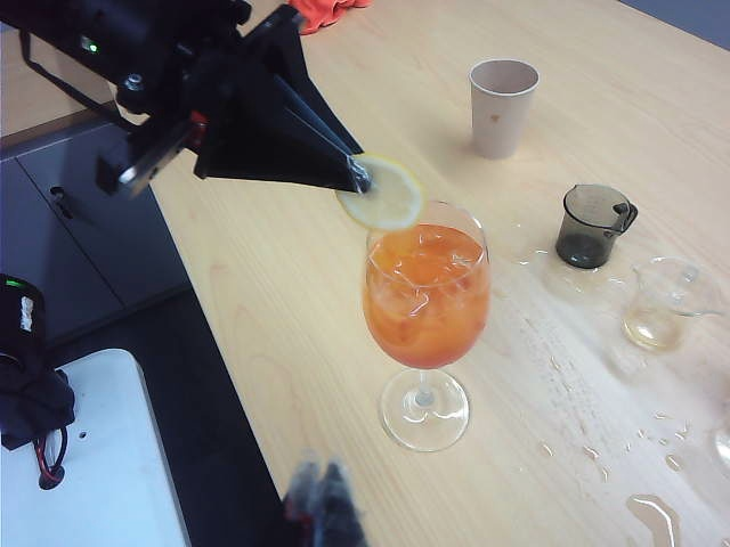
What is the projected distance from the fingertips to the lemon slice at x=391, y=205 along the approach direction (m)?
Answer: Estimated 0.18 m.
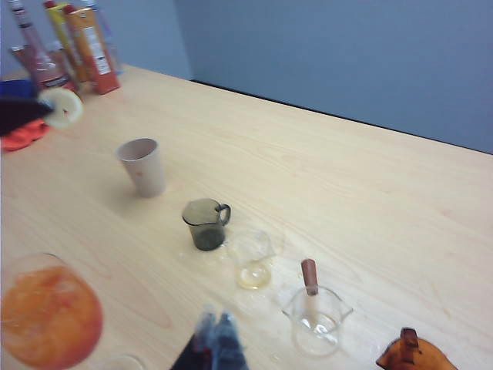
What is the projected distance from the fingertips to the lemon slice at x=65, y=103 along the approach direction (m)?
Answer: Estimated 0.34 m.
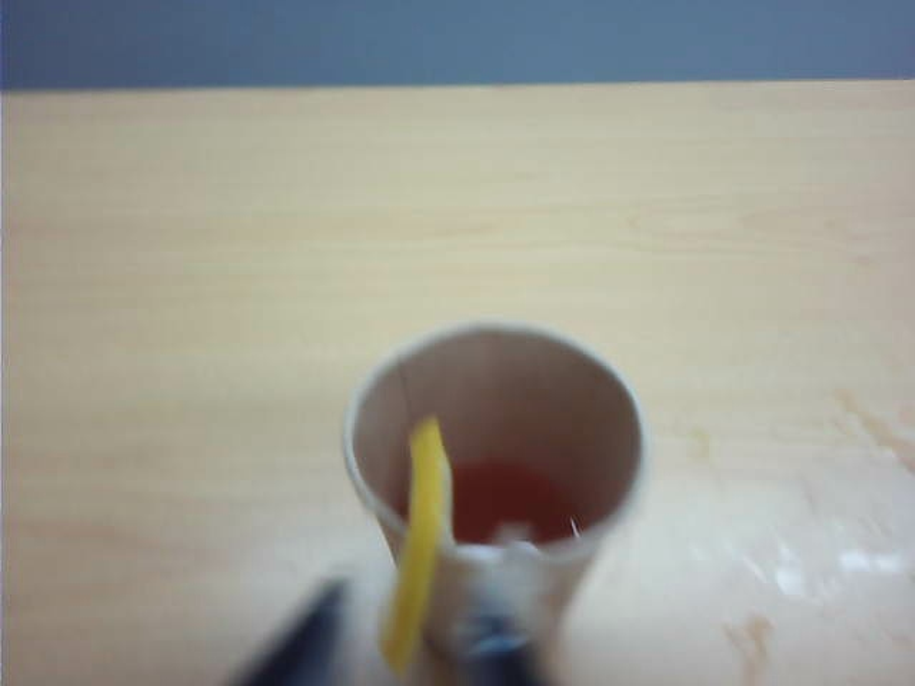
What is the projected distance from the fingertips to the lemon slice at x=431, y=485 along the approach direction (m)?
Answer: Estimated 0.03 m.
